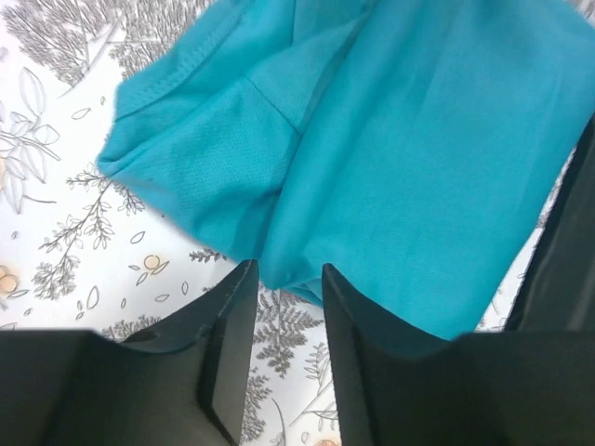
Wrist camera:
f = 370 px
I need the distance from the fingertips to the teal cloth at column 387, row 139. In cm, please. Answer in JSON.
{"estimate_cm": 9.4}
